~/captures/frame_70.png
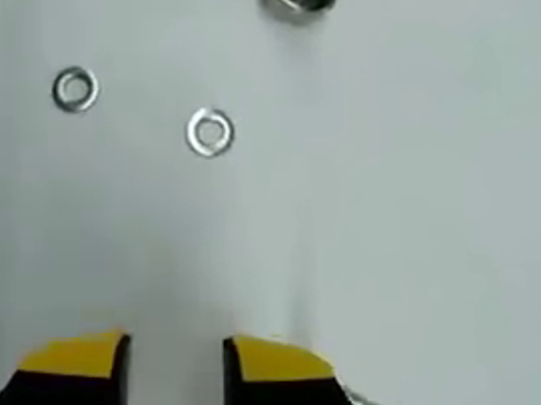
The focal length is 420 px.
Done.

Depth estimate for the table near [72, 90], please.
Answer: The camera is separated from the table near [72, 90] by 5.9 inches.
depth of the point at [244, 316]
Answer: The distance from the camera to the point at [244, 316] is 6.3 inches.
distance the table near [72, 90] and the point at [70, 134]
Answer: The actual distance between the table near [72, 90] and the point at [70, 134] is close to 0.7 inches.
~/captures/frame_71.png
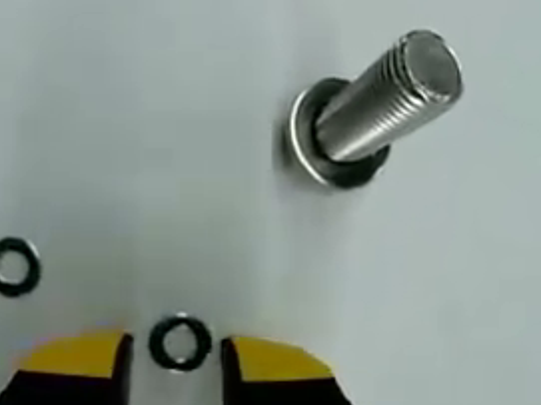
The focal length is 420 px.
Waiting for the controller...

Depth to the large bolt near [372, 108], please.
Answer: The large bolt near [372, 108] appears at a camera distance of 3.8 inches.
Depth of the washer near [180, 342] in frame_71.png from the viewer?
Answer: The camera sees the washer near [180, 342] in frame_71.png at a depth of 4.9 inches.
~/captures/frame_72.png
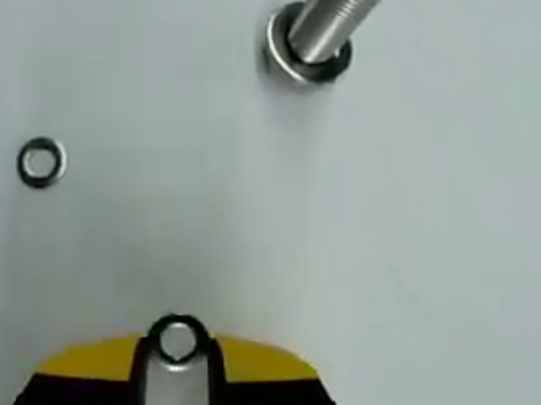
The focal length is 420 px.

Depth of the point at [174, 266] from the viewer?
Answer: In this image, the depth of the point at [174, 266] is roughly 5.7 inches.
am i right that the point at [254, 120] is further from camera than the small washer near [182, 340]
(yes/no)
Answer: yes
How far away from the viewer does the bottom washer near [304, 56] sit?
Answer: From the lens, the bottom washer near [304, 56] is about 5.9 inches away.
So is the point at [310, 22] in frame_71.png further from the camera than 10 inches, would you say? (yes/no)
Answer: no
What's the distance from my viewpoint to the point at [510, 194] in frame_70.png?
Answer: Measured from the camera, the point at [510, 194] in frame_70.png is 8.4 inches away.
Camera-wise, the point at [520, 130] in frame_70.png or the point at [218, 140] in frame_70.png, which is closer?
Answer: Comparing the point at [520, 130] in frame_70.png with the point at [218, 140] in frame_70.png, the nearer to the camera is the point at [218, 140] in frame_70.png.
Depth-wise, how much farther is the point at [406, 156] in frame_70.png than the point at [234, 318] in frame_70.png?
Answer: Relative to the camera, the point at [406, 156] in frame_70.png is deeper than the point at [234, 318] in frame_70.png by 1.3 inches.
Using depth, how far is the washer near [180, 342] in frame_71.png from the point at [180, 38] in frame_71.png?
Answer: As the crow flies, the washer near [180, 342] in frame_71.png to the point at [180, 38] in frame_71.png is 4.0 inches.
